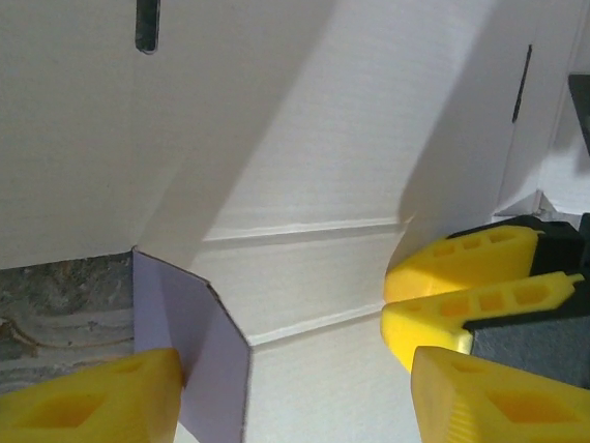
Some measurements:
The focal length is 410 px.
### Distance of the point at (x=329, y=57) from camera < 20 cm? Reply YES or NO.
YES

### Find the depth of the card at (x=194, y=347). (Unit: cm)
9.0 cm

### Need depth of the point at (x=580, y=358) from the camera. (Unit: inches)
4.6 in

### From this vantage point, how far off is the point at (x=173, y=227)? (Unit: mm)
118 mm

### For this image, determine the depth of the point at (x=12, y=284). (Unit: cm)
9.5 cm

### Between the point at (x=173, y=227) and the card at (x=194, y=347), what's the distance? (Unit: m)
0.040 m

